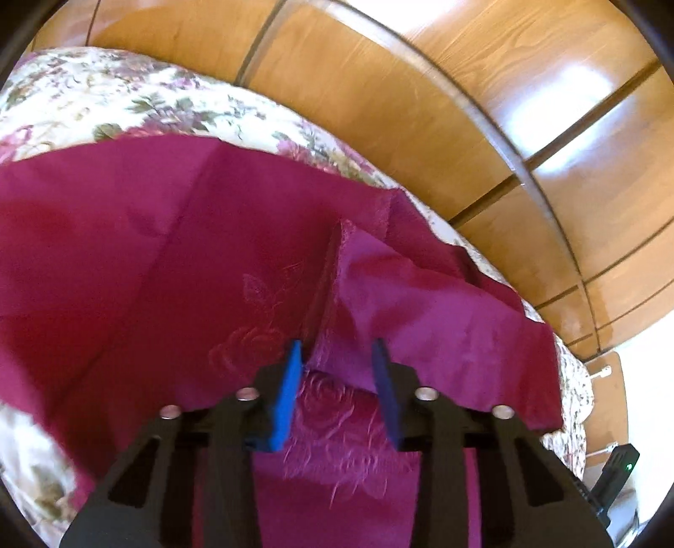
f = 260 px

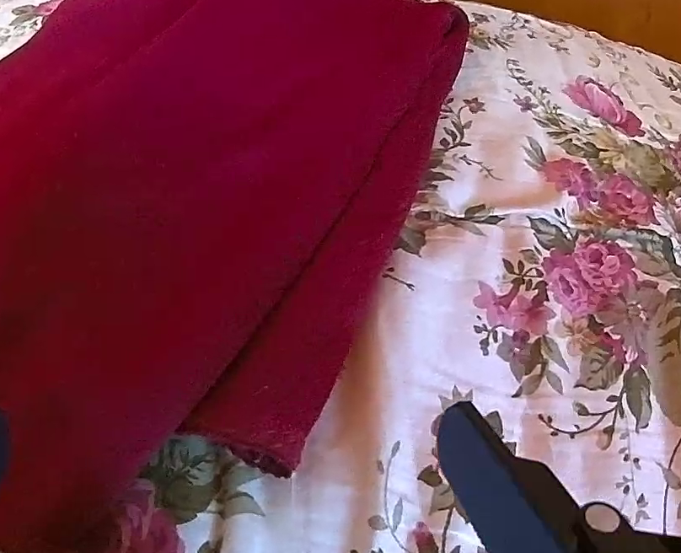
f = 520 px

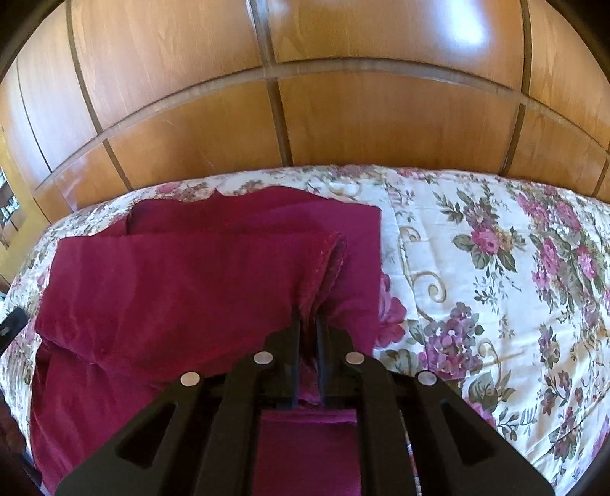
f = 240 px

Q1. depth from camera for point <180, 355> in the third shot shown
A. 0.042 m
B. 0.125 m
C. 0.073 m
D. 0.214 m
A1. B

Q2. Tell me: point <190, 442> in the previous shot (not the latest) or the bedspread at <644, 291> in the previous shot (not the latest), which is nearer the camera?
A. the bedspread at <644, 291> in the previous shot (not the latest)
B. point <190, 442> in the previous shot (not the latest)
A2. B

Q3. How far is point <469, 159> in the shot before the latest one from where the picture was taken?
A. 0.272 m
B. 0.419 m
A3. A

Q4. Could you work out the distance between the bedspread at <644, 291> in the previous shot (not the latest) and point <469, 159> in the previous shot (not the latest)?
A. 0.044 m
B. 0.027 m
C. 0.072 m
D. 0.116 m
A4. D

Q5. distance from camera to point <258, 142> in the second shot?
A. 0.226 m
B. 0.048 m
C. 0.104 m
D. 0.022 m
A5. A

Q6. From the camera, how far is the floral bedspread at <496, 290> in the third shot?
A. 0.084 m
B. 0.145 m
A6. B

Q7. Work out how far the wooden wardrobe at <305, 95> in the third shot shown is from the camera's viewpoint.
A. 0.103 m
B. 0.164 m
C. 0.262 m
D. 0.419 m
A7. C

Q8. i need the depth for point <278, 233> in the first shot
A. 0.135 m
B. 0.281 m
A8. A

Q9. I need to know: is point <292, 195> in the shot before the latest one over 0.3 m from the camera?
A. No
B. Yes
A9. A

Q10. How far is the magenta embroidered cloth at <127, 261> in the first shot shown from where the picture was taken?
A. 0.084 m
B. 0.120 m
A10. A

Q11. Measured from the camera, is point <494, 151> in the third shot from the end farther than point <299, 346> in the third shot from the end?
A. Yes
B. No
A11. A

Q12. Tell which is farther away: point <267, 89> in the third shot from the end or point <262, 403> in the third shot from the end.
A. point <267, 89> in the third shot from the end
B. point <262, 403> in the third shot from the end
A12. A

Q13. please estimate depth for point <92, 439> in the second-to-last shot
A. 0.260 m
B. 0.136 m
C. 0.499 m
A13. B

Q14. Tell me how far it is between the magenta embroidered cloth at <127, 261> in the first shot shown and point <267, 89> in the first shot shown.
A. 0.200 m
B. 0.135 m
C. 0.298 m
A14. C

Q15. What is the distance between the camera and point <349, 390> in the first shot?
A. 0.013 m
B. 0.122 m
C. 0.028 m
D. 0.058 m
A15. B

